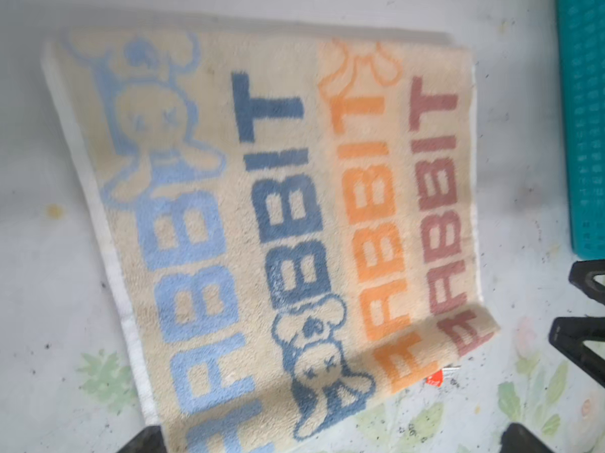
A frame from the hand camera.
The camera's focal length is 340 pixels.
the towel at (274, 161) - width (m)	0.26
